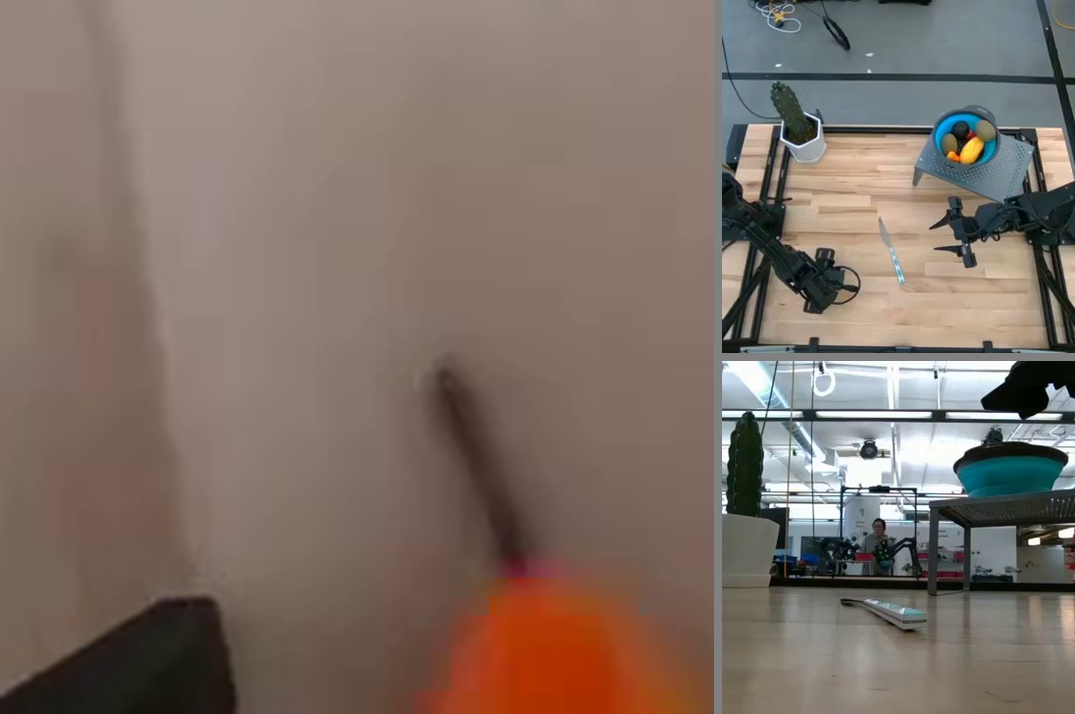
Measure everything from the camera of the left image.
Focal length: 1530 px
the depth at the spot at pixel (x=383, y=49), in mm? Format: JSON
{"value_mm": 99}
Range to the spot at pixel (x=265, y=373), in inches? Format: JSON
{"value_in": 4.0}
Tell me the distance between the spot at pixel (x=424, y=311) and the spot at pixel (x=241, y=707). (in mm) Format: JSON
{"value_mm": 30}
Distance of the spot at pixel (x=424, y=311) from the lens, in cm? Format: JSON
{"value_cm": 10.1}
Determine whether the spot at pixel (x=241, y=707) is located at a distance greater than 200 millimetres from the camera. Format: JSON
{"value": false}
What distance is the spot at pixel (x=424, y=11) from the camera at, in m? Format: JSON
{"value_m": 0.098}
